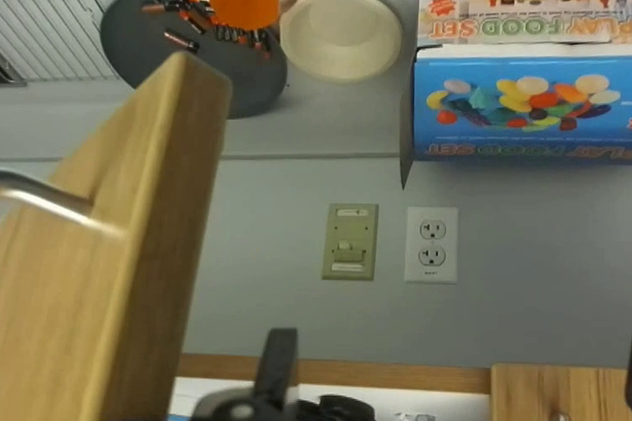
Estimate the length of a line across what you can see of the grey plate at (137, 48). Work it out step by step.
Real size ≈ 25.0 cm
Edges: (105, 13), (287, 71)
Size in the image = sqrt((287 - 105)^2 + (71 - 13)^2) = 191 px
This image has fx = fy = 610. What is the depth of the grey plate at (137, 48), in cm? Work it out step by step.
Depth = focal length * real size / size in the image = 610 * 25.0 / 191 = 79.8 cm
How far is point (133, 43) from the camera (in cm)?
84.7
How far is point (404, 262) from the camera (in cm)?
84.3
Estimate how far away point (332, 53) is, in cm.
84.1
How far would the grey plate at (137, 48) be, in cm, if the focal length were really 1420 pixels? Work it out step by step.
Depth = focal length * real size / size in the image = 1420 * 25.0 / 191 = 185.9 cm
